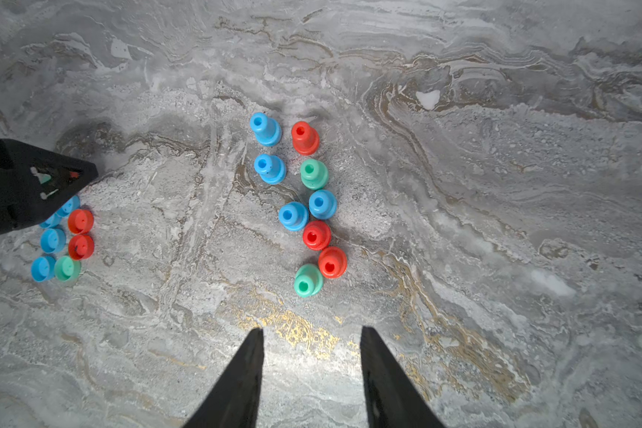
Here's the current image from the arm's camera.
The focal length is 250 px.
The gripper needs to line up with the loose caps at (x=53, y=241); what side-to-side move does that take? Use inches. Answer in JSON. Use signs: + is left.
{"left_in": 12}

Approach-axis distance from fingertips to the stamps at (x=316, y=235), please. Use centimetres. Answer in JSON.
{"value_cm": 12}

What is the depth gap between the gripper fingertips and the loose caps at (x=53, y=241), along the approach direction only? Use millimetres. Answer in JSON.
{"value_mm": 172}

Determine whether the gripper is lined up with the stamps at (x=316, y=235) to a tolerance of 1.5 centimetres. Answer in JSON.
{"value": false}

